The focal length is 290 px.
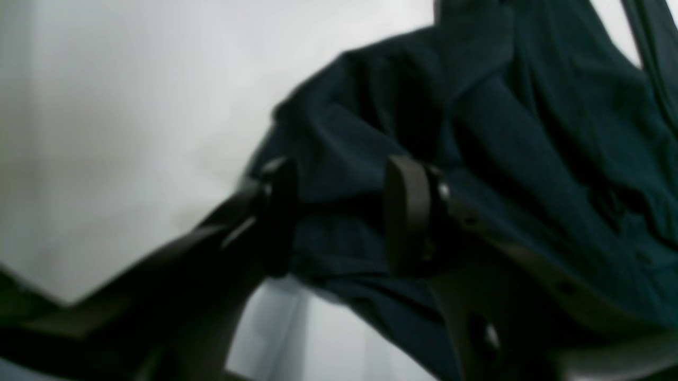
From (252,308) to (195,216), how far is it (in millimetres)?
63

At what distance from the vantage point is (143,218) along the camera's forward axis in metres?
0.159

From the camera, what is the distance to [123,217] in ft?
0.515

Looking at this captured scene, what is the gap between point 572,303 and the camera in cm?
5.3

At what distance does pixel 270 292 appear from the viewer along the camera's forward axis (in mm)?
174

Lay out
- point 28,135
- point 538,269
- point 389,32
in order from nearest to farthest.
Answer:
1. point 538,269
2. point 28,135
3. point 389,32

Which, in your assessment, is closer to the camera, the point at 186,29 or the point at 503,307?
the point at 503,307

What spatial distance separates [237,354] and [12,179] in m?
0.151

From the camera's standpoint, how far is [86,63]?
0.157 meters

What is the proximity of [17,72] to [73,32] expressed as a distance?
36 millimetres

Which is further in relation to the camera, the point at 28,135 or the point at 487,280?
the point at 28,135

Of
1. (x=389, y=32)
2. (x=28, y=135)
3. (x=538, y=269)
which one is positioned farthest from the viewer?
(x=389, y=32)

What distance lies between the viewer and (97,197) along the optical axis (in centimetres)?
15.5

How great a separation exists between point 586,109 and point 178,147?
304 mm

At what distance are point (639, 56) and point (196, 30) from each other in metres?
0.356

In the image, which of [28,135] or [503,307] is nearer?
[503,307]

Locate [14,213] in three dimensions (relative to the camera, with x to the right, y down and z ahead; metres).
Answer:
(-0.172, 0.010, 0.146)

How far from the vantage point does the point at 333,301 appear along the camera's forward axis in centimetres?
17.6

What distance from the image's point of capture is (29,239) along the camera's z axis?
147 mm

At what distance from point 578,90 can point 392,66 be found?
6.56 inches

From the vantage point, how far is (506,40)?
8.25 inches

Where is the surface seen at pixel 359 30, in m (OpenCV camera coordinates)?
(0.010, -0.111, 0.195)

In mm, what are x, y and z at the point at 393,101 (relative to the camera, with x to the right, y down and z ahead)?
(31, -59, 184)
